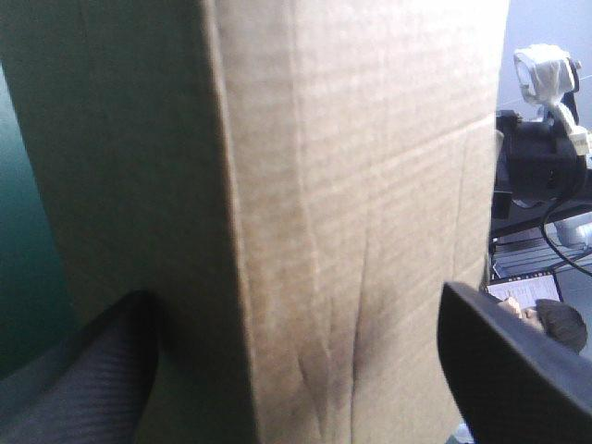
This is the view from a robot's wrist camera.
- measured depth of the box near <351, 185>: 4in
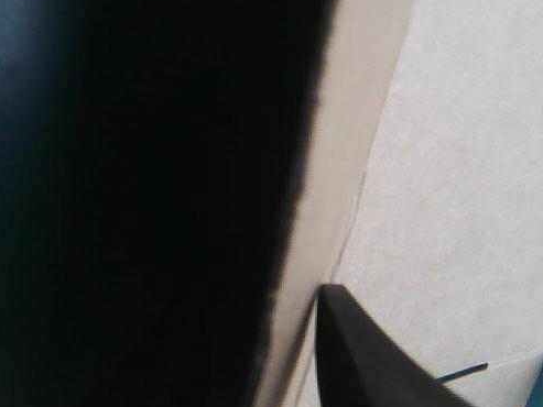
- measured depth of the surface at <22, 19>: 4in
